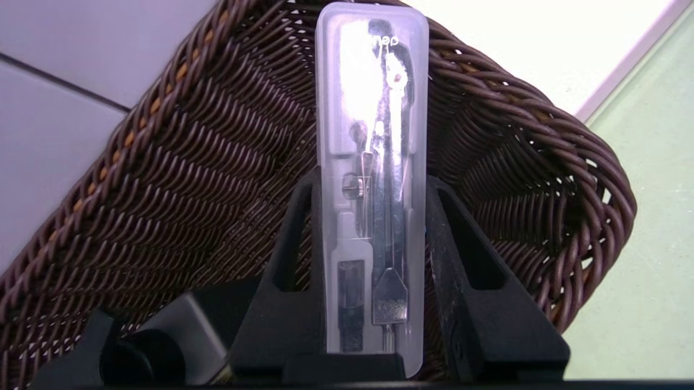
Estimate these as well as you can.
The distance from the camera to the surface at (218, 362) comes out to 13.2 cm.
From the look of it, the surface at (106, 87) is 15.3 cm from the camera.
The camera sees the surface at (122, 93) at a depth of 16.0 cm.
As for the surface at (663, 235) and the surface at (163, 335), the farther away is the surface at (663, 235).
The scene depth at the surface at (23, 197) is 15.7 cm.
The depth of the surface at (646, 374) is 19.1 cm.
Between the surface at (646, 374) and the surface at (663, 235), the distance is 7.7 cm.
